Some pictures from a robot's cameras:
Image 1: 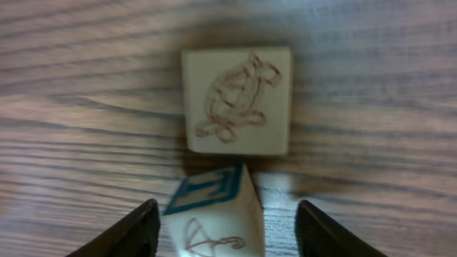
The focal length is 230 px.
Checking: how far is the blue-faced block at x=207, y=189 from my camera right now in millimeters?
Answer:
approximately 88 mm
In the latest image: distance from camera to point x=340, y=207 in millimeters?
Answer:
approximately 103 mm
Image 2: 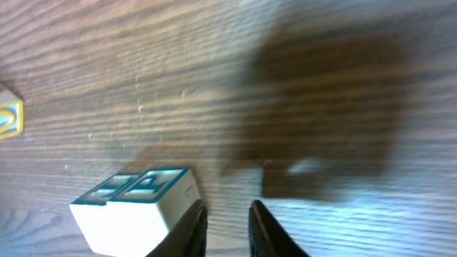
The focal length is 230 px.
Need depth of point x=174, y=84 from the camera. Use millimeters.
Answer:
approximately 101 mm
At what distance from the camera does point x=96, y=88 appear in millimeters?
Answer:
approximately 121 mm
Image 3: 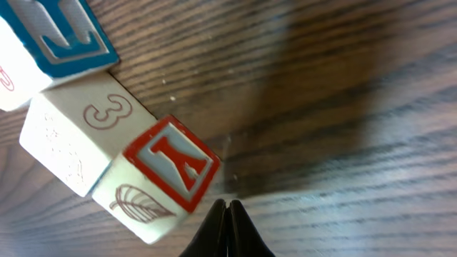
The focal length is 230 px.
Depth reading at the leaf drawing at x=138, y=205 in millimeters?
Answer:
approximately 78 mm
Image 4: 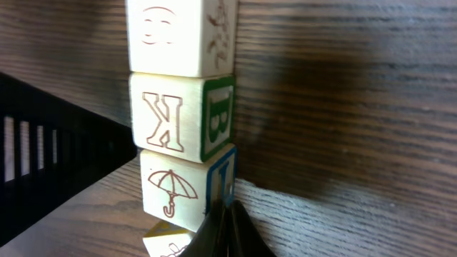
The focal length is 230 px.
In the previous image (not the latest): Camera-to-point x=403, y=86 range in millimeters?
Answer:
approximately 64 mm
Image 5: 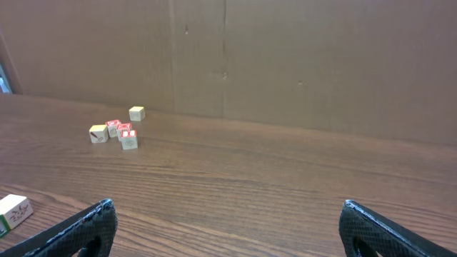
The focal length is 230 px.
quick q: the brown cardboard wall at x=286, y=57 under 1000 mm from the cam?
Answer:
yes
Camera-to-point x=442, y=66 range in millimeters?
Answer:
approximately 481 mm
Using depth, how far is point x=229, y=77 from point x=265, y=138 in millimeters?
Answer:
approximately 186 mm
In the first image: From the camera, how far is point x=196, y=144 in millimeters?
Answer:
approximately 71 mm
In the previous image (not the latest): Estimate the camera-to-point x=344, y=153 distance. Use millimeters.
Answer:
approximately 89 mm
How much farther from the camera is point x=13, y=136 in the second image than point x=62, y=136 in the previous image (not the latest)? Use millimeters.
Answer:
84 mm
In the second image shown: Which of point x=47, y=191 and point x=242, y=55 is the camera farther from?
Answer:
point x=47, y=191
